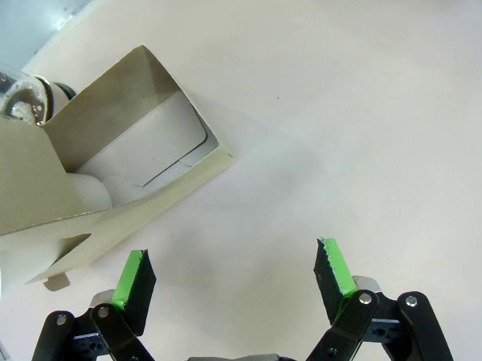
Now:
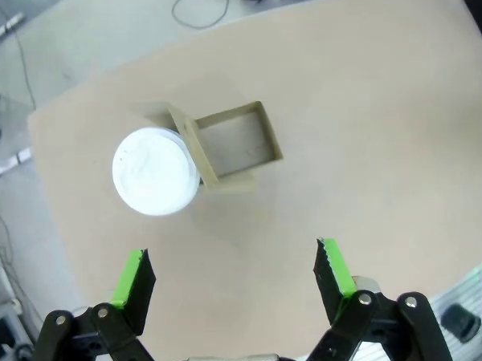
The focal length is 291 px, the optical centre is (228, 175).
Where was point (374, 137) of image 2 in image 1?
[400, 70]
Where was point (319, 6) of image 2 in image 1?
out of view
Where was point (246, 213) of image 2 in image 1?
[212, 270]
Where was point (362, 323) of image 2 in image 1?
on the gripper
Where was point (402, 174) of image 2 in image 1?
[464, 120]
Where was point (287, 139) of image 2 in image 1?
[248, 118]
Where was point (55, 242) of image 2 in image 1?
hidden
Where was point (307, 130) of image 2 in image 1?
[279, 91]
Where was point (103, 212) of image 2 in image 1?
[25, 300]
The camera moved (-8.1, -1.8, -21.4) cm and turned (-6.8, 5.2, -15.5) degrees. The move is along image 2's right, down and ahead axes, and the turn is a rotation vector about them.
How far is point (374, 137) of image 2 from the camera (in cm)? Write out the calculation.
In image 1: (400, 70)
Lens distortion: too large to triangulate
Depth: about 44.5 cm
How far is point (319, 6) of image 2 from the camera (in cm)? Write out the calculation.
In image 1: out of view, so can't triangulate
Depth: about 44.7 cm
